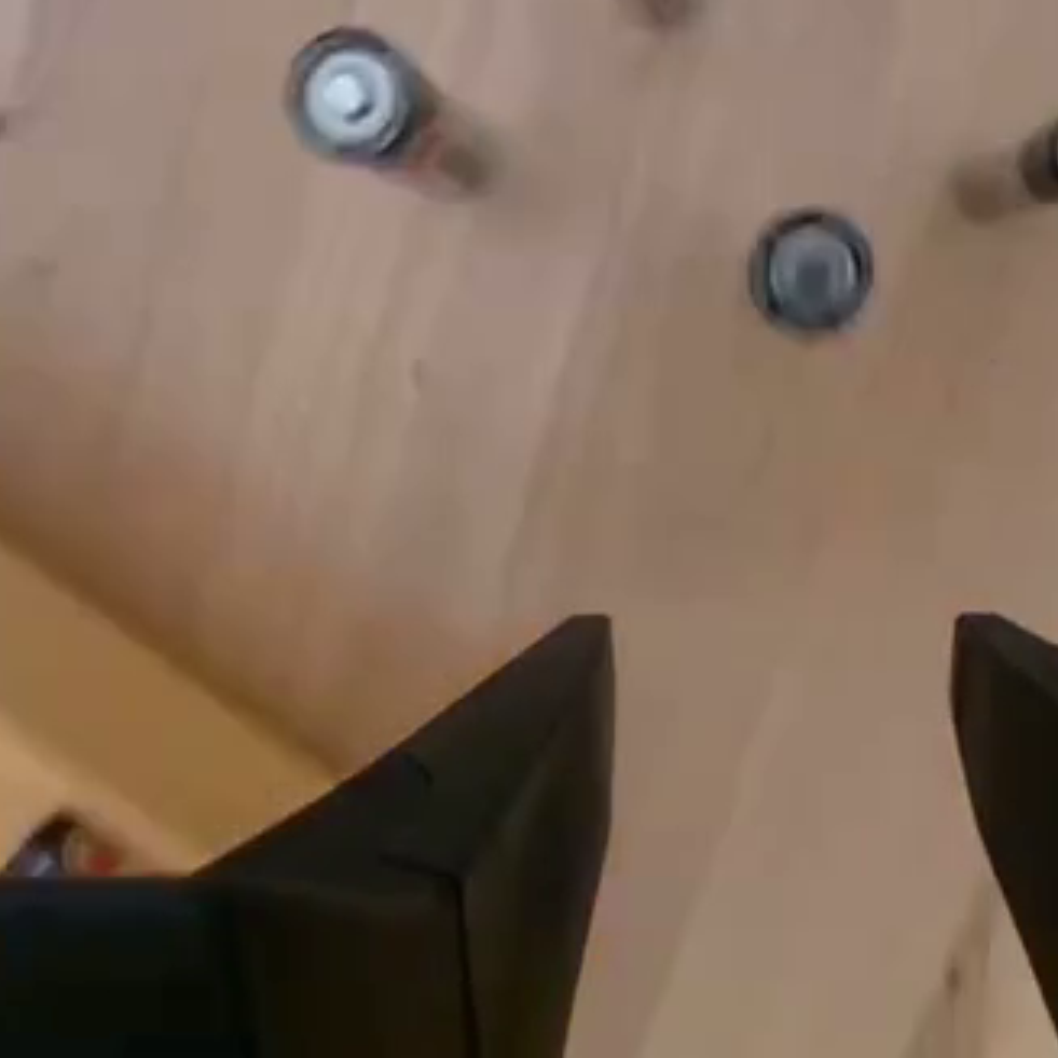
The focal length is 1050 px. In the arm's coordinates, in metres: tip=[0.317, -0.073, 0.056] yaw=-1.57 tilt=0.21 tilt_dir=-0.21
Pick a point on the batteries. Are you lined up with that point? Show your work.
Batteries: at (810, 270)
Where the gripper would land: (731, 541)
Gap right in the picture ≈ 0.005 m
Gap up in the picture ≈ 0.042 m
Picture right, in the arm's axes = (cos(yaw), sin(yaw)) = (cos(-1.57), sin(-1.57)) = (0.001, -1.000)
Picture up, in the arm's axes = (-sin(yaw), cos(yaw)) = (1.000, 0.001)
Move = gap right · picture right + gap up · picture up = 0.005 · (0.001, -1.000) + 0.042 · (1.000, 0.001) = (0.042, -0.005) m
New position = tip + move = (0.317, -0.073) + (0.042, -0.005) = (0.359, -0.078) m
Length of the move = √(0.042² + (-0.005)²) = 0.042 m
Lined up (within 0.02 m)? 0.042 ≥ 0.02, so no
